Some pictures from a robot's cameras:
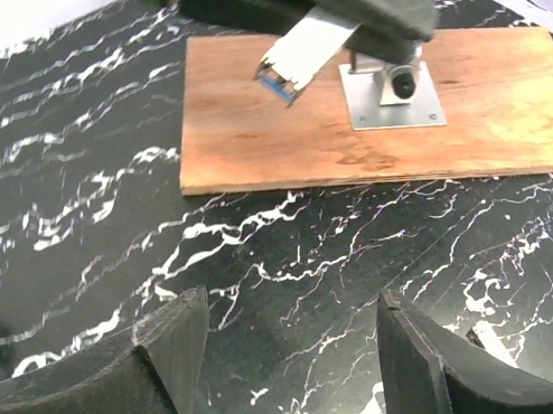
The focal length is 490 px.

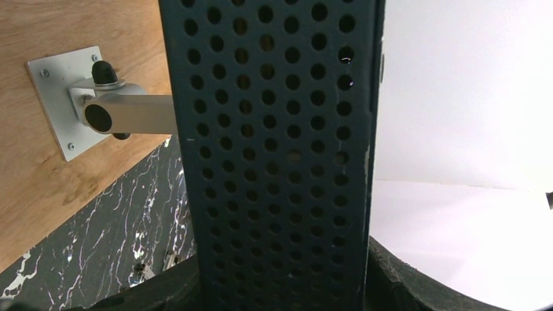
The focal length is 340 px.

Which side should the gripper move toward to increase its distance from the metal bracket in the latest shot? right
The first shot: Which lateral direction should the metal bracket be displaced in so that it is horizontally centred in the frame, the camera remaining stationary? left
